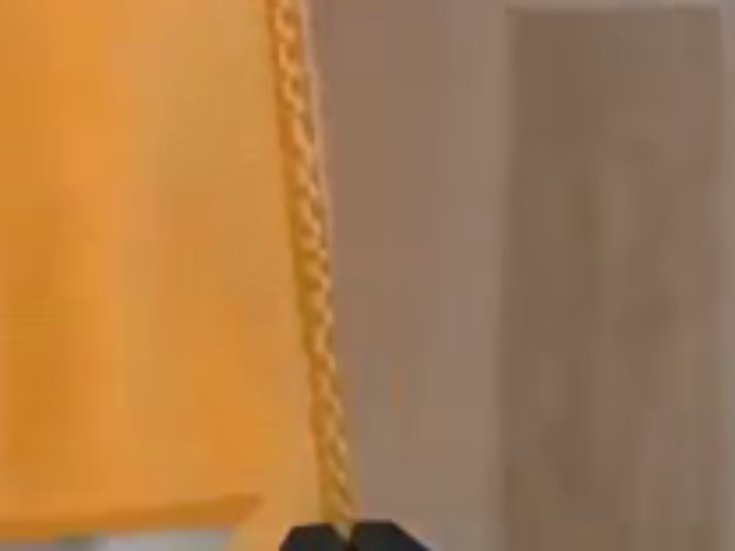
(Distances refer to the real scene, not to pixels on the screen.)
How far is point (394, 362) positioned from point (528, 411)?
3.1 centimetres

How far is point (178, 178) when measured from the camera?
26.1 cm

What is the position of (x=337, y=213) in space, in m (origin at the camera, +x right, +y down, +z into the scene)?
(-0.008, -0.013, 0.260)

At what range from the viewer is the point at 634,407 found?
24.9 cm

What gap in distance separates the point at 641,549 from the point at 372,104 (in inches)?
4.43

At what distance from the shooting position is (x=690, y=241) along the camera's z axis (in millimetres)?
254

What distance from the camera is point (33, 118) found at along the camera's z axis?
0.27 metres

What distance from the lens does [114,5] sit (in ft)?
0.88

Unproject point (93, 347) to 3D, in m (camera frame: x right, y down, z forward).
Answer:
(-0.063, 0.017, 0.256)

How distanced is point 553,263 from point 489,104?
3.8 centimetres

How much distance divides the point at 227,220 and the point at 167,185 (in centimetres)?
1.6

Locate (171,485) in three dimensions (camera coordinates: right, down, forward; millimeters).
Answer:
(-44, 47, 250)

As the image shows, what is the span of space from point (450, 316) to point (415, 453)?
0.03 meters

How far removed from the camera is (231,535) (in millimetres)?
247

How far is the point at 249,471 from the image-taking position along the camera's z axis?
0.817 ft

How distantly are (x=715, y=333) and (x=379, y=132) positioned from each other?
0.08 meters

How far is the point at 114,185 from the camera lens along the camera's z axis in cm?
26.2

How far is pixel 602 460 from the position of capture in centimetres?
24.7
